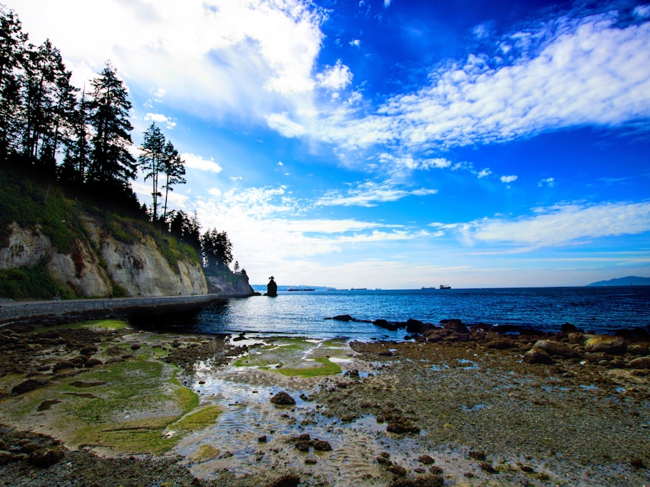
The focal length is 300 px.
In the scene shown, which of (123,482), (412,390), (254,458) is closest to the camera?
(123,482)

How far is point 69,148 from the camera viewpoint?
44205 mm

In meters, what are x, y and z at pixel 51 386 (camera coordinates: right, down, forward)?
(-11.19, 5.87, 11.68)

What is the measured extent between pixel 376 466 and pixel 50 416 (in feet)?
34.0

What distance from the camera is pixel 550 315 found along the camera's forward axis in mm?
51773

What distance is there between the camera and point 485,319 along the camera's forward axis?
47.2 meters

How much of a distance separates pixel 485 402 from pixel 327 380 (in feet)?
23.2

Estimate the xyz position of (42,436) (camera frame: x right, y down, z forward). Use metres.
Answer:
(-8.04, 5.50, 8.10)

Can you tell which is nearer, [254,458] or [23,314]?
[254,458]

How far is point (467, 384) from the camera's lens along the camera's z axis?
15.4 m

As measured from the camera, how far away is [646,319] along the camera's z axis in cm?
4371

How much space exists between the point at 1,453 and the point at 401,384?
46.9 ft

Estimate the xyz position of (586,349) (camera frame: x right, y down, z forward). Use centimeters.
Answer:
(1833, 752, 2231)

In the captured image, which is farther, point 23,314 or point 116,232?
point 116,232

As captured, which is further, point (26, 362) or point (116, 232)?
point (116, 232)

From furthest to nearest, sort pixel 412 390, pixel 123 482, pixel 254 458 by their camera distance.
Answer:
pixel 412 390, pixel 254 458, pixel 123 482

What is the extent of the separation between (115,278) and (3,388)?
1420 inches

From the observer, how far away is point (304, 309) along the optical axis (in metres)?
65.6

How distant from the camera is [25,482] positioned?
6183mm

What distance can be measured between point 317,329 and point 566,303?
74.8 meters

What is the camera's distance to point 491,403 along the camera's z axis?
42.1 feet

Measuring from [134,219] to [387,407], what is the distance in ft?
193

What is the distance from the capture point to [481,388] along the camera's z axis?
579 inches
